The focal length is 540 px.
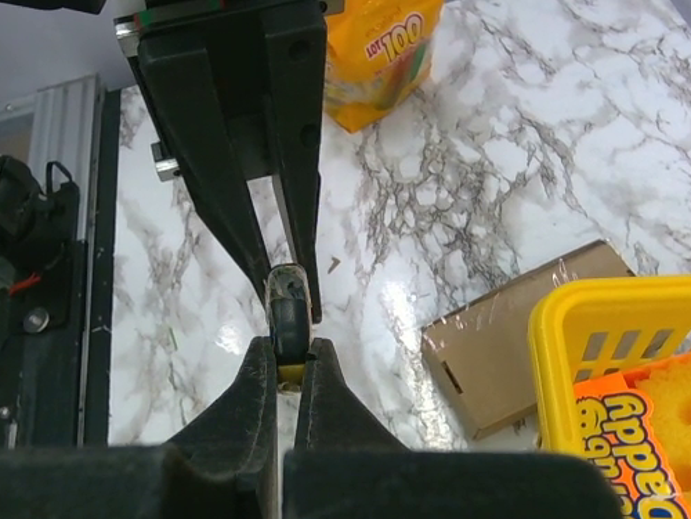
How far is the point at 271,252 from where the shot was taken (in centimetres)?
58.8

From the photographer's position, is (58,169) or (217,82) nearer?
(217,82)

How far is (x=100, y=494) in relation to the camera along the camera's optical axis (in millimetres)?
32

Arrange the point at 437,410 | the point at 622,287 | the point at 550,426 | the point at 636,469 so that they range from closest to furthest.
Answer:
the point at 550,426
the point at 622,287
the point at 636,469
the point at 437,410

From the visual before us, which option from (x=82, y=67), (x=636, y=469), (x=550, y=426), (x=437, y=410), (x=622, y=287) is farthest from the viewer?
(x=82, y=67)

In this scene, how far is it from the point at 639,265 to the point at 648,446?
274 millimetres

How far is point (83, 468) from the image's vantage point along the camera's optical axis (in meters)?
0.033

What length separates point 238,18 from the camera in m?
0.176

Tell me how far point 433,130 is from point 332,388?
56.4 cm

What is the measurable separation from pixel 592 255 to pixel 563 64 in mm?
289

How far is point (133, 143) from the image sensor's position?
69.8 cm

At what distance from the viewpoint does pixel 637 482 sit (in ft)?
0.937

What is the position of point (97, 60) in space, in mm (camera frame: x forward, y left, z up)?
(755, 351, 281)

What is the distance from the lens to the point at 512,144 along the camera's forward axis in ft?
1.997

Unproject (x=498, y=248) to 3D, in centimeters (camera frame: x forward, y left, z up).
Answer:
(55.0, -15.2, 1.1)

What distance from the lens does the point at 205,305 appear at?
0.567m

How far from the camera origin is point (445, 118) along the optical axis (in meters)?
0.639

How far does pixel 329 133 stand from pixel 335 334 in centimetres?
25.5

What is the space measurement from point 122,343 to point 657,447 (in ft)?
1.589

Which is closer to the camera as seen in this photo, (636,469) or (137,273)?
(636,469)

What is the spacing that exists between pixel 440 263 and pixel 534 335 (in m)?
0.291

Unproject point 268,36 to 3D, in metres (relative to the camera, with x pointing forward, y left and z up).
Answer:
(0.175, 0.025, 0.071)

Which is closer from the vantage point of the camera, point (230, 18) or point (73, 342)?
point (230, 18)
